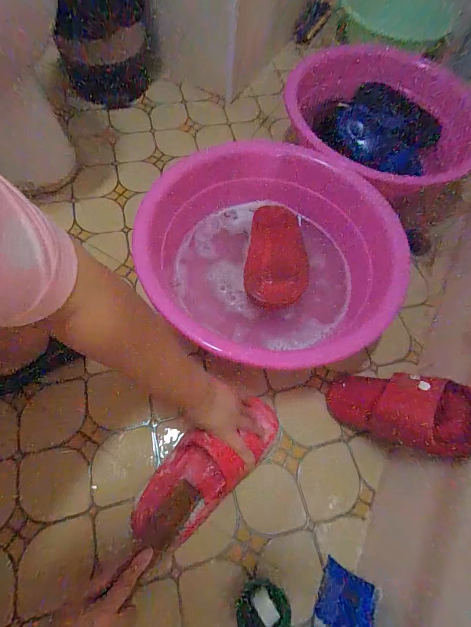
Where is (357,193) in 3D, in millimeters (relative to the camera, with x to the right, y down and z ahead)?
(245, -242, 650)

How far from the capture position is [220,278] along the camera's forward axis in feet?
2.036

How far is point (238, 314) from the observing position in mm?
598

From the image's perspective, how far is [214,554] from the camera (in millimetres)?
464

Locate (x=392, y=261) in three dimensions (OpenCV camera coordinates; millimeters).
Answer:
(346, -113, 709)

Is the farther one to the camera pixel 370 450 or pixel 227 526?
pixel 370 450

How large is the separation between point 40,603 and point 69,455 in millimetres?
181

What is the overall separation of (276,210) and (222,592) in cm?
65.0

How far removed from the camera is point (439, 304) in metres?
0.670

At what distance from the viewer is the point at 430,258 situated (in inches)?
26.62

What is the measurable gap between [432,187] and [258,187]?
13.20 inches

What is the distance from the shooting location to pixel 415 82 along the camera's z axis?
501 mm

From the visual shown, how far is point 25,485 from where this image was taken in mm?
498

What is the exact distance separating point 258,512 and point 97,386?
0.331 m

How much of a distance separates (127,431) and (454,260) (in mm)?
706

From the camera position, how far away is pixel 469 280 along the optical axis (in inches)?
25.11

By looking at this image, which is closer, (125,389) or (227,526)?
(227,526)

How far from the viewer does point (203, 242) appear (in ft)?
2.143

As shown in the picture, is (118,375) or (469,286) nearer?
(118,375)

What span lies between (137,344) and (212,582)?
0.365 meters

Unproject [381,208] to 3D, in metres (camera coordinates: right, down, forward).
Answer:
(0.300, -0.216, 0.664)
